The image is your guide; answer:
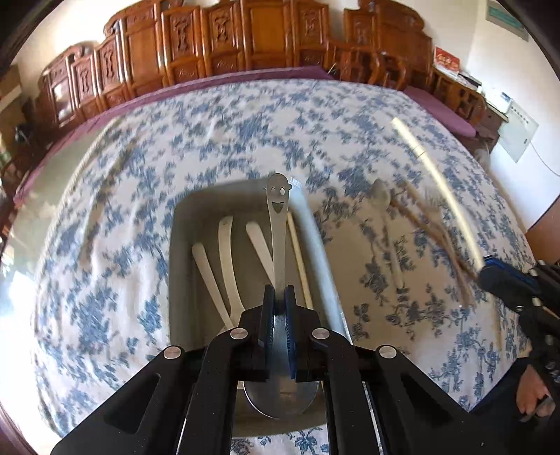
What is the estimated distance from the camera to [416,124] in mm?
405

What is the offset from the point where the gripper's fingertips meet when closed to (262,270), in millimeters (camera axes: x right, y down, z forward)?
(-17, -4, 77)

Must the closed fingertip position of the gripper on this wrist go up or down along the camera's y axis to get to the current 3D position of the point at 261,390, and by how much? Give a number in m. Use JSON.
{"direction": "down", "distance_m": 0.045}

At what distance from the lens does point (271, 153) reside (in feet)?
1.005

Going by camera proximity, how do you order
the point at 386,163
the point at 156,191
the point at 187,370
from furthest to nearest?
the point at 386,163
the point at 156,191
the point at 187,370

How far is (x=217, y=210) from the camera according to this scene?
21.8 cm

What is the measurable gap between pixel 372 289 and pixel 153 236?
25.3 centimetres

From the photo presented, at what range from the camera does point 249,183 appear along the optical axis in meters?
0.202

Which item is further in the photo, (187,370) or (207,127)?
(207,127)

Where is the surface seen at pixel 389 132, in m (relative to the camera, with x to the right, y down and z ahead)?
(0.226, -0.219, 0.364)

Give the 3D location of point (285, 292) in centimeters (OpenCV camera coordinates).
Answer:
(0.3, 2.9, 11.2)

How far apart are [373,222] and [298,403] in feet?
0.697

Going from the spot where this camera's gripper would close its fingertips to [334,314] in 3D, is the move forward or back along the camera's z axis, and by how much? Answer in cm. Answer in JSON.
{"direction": "forward", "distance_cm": 1.9}

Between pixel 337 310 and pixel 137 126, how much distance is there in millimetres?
566

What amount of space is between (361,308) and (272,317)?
12.9cm

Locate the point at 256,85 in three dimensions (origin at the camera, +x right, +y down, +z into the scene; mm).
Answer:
(-63, -414, 477)

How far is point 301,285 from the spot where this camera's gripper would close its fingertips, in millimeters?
72

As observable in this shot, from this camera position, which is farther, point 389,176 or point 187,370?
point 389,176

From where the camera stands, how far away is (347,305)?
19.1cm

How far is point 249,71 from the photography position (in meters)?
0.889

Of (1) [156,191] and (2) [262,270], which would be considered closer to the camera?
(2) [262,270]

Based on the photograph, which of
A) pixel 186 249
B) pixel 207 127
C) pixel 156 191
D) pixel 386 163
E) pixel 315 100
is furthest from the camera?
pixel 315 100

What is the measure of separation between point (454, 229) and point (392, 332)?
19.3cm

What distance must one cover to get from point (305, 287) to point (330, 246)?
55mm

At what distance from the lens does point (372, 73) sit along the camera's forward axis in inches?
22.69

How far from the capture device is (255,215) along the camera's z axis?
0.234 metres

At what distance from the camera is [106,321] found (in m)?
0.170
